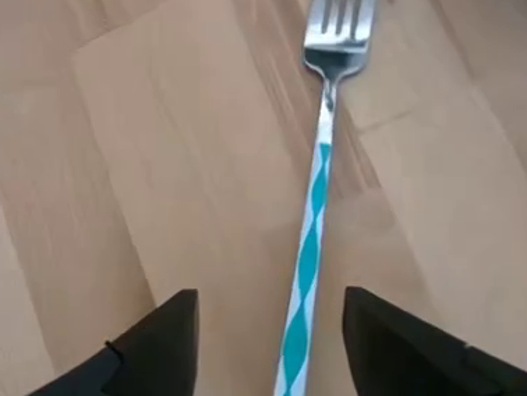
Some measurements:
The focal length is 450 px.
Distance of the fork from the lens?
[A] 0.158 m
[B] 0.322 m
[C] 0.078 m
[D] 0.038 m
[A] 0.158 m
For alignment with the fork, is a rightward move of the end effector required?
[A] Yes
[B] No
[A] Yes
